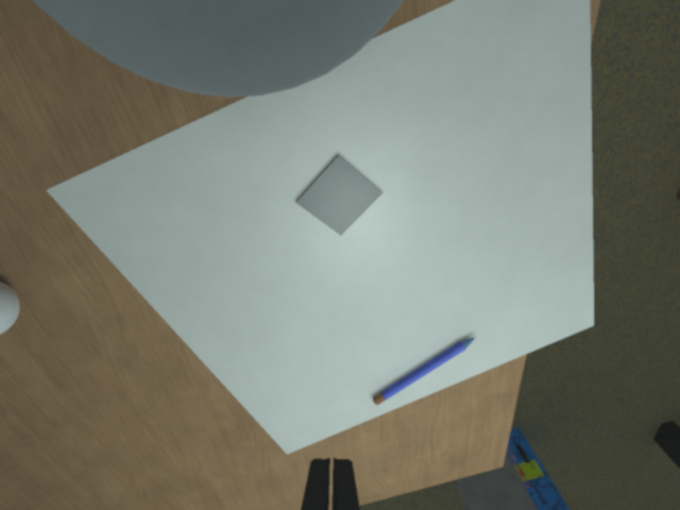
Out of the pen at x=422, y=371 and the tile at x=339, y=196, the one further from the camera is the pen.
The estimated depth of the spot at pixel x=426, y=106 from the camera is 0.303 metres.
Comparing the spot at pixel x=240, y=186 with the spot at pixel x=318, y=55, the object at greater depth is the spot at pixel x=240, y=186.
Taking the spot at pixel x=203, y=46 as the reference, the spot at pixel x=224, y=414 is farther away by 0.197 metres.
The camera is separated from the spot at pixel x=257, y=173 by 0.305 metres.
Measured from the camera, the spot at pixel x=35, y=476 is 0.433 metres away.
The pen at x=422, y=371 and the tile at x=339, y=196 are 0.229 metres apart.
